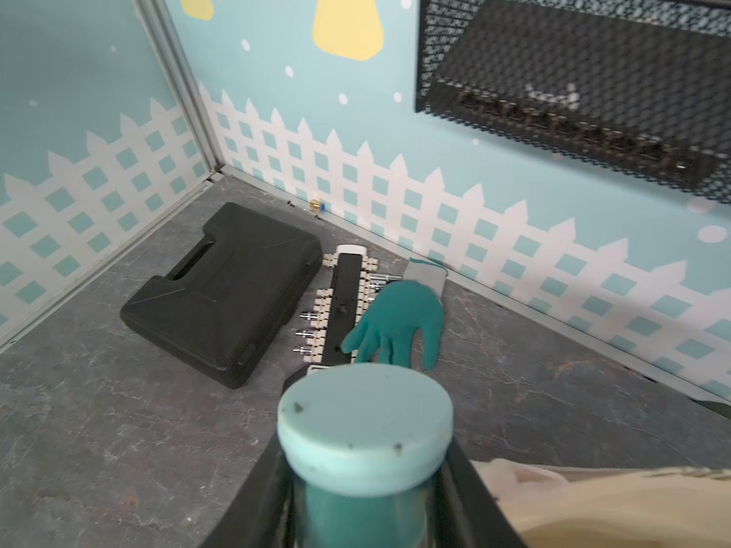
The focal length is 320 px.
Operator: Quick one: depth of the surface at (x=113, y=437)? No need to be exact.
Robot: In this image, the depth of the surface at (x=113, y=437) is roughly 16 inches.
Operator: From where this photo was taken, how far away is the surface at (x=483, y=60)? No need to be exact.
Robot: The range from the camera to the surface at (x=483, y=60) is 8 inches.
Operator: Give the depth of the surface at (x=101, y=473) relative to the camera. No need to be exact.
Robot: The surface at (x=101, y=473) is at a depth of 15 inches.
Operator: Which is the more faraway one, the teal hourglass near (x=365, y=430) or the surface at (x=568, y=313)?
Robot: Out of the teal hourglass near (x=365, y=430) and the surface at (x=568, y=313), the one further from the camera is the surface at (x=568, y=313).
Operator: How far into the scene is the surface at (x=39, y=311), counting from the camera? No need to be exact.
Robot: From the viewpoint of this photo, the surface at (x=39, y=311) is 22 inches away.
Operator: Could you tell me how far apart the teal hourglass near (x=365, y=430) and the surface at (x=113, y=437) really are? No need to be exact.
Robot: The estimated distance from the surface at (x=113, y=437) to the teal hourglass near (x=365, y=430) is 19 inches.
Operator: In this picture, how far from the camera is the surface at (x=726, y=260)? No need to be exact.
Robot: The camera is separated from the surface at (x=726, y=260) by 14 inches.
